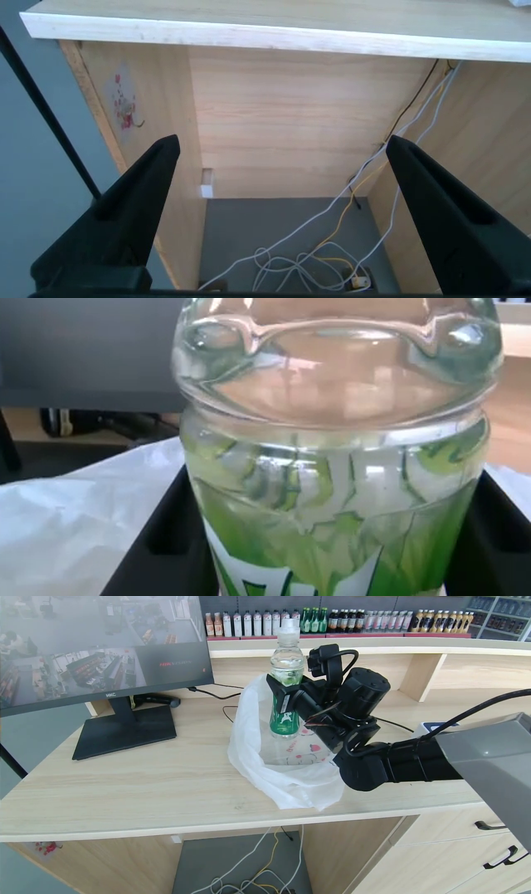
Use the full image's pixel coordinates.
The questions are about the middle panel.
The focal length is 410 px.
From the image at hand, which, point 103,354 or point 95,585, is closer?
point 95,585

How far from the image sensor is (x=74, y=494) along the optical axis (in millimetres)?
122

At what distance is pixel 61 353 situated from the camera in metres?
0.34

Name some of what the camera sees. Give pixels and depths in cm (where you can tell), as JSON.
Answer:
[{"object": "bottle", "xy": [334, 460]}, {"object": "bag", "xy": [14, 559], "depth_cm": 11.5}]

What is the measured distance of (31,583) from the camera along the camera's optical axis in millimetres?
125

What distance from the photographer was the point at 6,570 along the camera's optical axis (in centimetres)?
11.6

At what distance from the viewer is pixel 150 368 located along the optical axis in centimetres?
32.7

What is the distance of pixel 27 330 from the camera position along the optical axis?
1.128 feet

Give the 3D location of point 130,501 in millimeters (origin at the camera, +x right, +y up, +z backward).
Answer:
(-42, -17, -132)

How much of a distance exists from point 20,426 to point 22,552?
0.54 meters

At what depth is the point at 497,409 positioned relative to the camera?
336 millimetres

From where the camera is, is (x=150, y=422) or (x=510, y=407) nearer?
(x=510, y=407)

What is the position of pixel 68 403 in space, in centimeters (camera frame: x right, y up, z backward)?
(-16.4, 3.6, -35.3)

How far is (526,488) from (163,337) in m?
0.26

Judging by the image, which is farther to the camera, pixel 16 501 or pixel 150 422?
pixel 150 422

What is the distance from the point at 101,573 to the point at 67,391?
0.25 metres

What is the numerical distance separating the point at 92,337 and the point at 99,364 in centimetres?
2.1

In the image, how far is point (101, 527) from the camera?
12.8cm
